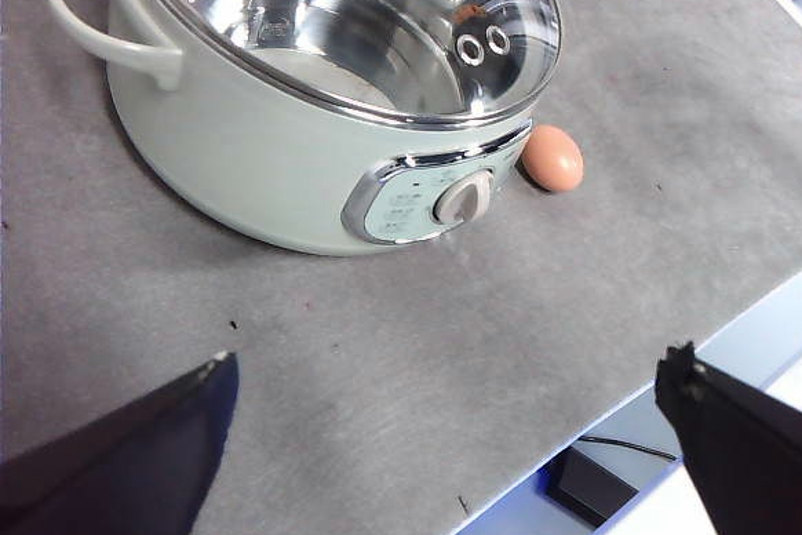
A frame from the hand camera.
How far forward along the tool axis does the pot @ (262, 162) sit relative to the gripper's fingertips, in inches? ~7.0 in
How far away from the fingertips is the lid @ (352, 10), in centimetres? ~36.9 cm
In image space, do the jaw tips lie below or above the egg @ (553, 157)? Below
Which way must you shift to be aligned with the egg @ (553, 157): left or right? Right
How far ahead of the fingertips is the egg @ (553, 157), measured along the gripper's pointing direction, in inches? ~14.2 in
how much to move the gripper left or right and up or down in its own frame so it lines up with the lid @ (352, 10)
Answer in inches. 2.7 in to the left, 2.8 in up
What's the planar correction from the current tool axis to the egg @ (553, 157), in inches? 3.1 in to the right, 1.4 in down
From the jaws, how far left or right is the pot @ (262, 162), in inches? 3.5 in to the left
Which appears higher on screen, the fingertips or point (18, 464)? The fingertips
